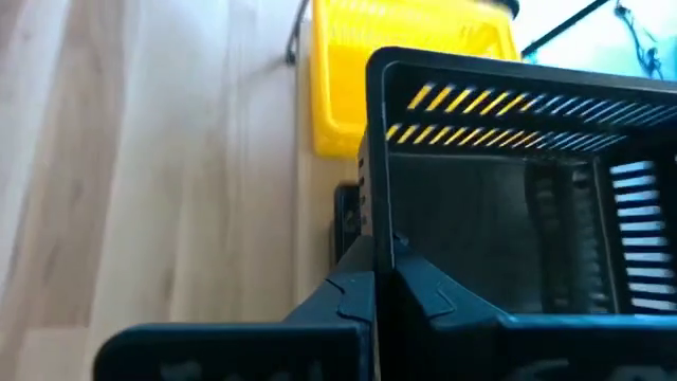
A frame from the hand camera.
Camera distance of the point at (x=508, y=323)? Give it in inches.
The point at (x=508, y=323) sits about 1.5 in away.
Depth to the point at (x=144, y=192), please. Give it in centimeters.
Roughly 23.5 cm.
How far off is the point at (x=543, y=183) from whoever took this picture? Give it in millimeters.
Looks like 205 mm.
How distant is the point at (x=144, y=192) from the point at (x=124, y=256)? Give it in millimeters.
Around 44 mm.
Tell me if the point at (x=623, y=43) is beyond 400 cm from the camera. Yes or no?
no
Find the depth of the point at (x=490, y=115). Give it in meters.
It's 0.151 m away.
